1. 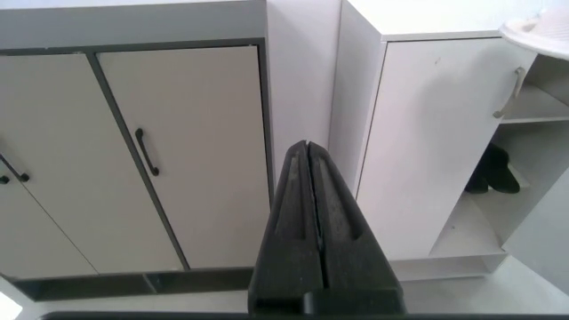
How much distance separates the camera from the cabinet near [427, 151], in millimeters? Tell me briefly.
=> Maybe 575 mm.
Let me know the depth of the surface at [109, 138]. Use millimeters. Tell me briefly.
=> Estimated at 524 mm.
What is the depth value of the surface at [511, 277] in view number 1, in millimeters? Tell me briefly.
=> 969 mm.
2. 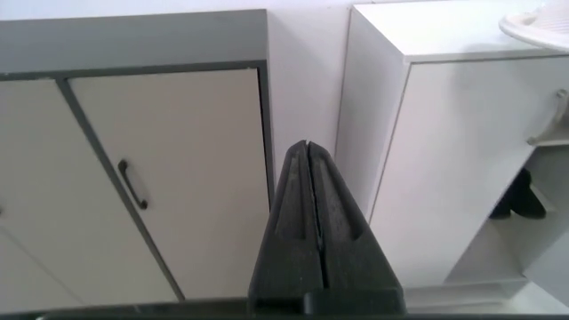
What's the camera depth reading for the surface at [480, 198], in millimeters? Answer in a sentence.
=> I'd estimate 549 mm.
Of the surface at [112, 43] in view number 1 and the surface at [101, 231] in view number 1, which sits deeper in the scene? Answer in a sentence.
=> My answer is the surface at [101, 231] in view number 1.
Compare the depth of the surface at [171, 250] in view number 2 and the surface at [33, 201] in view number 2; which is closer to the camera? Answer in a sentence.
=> That's the surface at [33, 201] in view number 2.
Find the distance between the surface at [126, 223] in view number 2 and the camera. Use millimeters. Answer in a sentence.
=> The surface at [126, 223] in view number 2 sits about 543 mm away.
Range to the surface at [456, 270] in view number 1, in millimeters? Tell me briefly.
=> Maybe 963 mm.
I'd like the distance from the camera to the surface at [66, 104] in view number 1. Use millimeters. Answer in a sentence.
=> The surface at [66, 104] in view number 1 sits about 480 mm away.
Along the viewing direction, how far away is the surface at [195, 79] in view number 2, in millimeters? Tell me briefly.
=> 361 mm or so.
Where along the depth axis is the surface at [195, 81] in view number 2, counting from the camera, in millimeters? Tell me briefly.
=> About 363 mm.
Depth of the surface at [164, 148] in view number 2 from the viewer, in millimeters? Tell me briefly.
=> Approximately 428 mm.
